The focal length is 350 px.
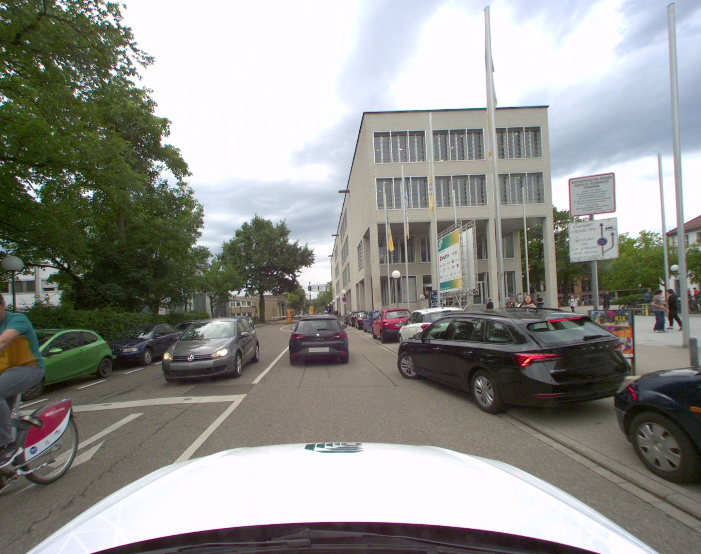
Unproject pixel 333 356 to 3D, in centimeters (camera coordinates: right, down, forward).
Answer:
(-48, 210, 918)

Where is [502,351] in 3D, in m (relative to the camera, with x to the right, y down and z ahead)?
(2.07, 1.02, 4.86)

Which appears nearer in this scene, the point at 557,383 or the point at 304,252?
the point at 557,383

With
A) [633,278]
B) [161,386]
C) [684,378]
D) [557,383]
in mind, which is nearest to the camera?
[684,378]

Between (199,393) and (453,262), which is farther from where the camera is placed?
(453,262)

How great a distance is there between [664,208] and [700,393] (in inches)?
1052

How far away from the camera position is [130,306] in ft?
63.5

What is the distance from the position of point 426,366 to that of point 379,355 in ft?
15.6

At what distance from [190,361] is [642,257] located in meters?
33.4

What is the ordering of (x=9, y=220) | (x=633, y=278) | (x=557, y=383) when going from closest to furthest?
(x=557, y=383)
(x=9, y=220)
(x=633, y=278)

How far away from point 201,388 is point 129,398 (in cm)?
128

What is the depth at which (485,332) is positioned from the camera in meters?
5.40

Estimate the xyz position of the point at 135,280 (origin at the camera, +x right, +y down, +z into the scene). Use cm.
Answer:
(-1156, 17, 1792)

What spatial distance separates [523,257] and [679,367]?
3903cm

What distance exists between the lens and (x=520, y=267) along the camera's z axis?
38.7 meters

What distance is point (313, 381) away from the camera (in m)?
7.21

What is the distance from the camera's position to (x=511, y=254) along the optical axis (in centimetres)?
3950

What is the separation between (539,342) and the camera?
448 centimetres

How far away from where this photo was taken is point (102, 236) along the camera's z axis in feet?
69.1

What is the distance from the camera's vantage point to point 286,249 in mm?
59288

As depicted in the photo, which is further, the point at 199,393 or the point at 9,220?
the point at 9,220

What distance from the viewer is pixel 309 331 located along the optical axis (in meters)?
9.28

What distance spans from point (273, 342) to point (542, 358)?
1425 centimetres
